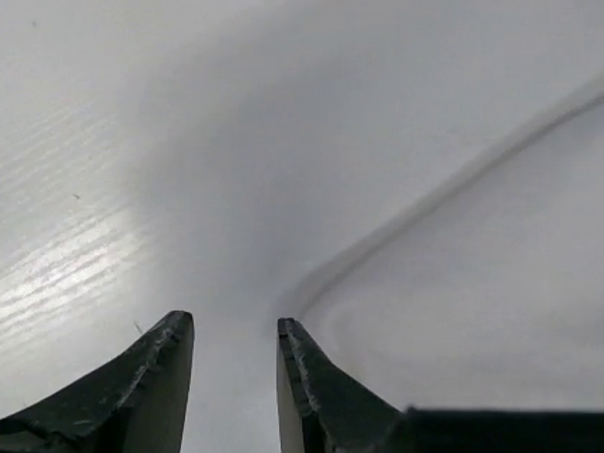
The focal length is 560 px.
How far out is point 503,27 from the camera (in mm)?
256

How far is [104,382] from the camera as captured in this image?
92 millimetres

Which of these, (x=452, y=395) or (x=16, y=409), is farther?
(x=452, y=395)

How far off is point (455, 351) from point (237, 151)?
0.138 meters

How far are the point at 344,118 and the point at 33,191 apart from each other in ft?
0.438

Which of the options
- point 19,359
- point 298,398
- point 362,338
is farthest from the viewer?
point 362,338

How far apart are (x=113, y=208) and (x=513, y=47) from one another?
0.187 m

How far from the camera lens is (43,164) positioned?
0.727ft

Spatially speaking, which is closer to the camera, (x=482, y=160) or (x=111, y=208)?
(x=111, y=208)

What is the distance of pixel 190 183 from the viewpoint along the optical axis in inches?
9.25

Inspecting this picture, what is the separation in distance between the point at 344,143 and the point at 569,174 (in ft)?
0.356

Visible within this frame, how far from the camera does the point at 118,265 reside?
0.762 feet

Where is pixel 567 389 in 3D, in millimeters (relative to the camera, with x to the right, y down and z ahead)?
(132, 81, 284)

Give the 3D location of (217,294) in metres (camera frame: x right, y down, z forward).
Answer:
(-0.037, 0.030, 0.242)

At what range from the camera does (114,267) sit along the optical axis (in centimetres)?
23.2

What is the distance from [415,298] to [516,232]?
56mm

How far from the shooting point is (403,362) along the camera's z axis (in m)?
0.264

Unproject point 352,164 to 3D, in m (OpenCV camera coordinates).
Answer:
(0.022, -0.027, 0.249)

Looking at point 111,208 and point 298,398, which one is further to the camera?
point 111,208

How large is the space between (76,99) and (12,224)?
0.189 ft

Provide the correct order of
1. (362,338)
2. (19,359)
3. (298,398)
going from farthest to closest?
(362,338) → (19,359) → (298,398)

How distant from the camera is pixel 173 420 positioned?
0.124 meters

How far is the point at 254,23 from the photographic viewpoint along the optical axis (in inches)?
9.20
